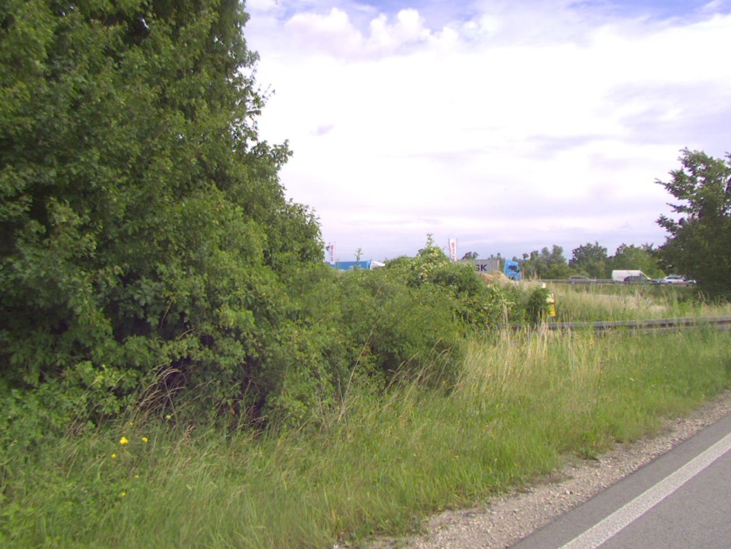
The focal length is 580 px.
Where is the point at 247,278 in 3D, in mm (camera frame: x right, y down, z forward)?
(-1251, 36, 5997)

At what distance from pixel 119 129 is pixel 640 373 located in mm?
8000

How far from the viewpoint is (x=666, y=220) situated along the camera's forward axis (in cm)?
3033

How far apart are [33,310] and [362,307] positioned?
4.83 meters

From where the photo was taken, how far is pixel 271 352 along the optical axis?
5953mm

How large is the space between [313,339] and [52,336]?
2435 mm

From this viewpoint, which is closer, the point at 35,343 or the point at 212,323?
the point at 35,343

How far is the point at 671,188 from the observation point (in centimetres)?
2989

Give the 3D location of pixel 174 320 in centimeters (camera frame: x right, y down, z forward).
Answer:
(-191, 44, 559)

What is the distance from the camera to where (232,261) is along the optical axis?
6.07 meters

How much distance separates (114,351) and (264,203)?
3938 millimetres

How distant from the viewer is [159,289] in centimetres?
559

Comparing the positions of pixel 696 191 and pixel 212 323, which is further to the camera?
pixel 696 191

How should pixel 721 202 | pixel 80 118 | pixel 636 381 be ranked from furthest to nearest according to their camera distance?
pixel 721 202 > pixel 636 381 > pixel 80 118

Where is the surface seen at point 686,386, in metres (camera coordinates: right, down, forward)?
(4.00, 1.36, 7.75)

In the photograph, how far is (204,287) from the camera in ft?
17.7

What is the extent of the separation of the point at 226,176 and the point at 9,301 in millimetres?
3242

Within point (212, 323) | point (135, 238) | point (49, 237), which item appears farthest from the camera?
point (212, 323)

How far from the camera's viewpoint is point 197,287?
5.37 m

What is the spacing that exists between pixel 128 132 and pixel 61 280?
4.84ft

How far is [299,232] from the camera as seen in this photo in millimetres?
8548

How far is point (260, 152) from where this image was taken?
7908 mm

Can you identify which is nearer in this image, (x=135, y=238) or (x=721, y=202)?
(x=135, y=238)
